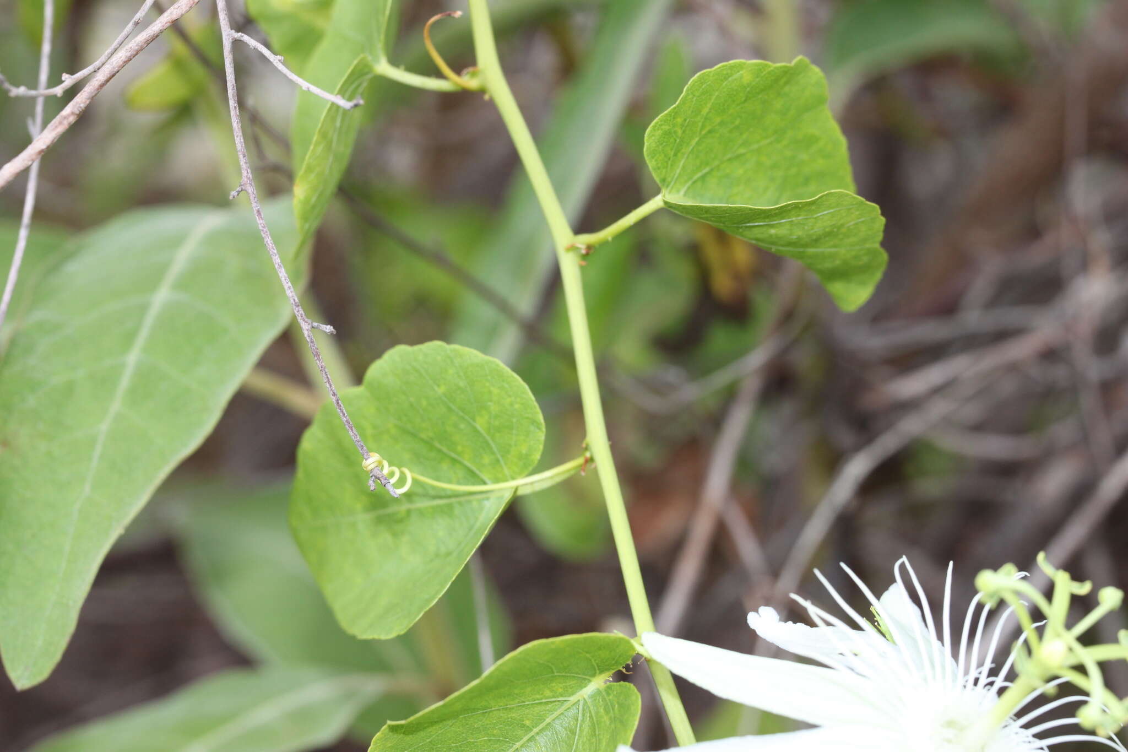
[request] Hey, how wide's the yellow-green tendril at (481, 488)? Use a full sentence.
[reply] Edge to edge, the yellow-green tendril at (481, 488) spans 0.001 m.
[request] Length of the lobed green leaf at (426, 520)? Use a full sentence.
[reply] At full length, the lobed green leaf at (426, 520) measures close to 0.044 m.
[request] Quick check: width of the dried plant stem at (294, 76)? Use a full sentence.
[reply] The estimated width of the dried plant stem at (294, 76) is 0.001 m.
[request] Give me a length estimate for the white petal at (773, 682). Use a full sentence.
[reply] A ruler laid along the white petal at (773, 682) would read about 0.033 m.
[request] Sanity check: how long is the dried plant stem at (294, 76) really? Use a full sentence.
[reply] Measured along its longest side, the dried plant stem at (294, 76) is about 0.020 m.
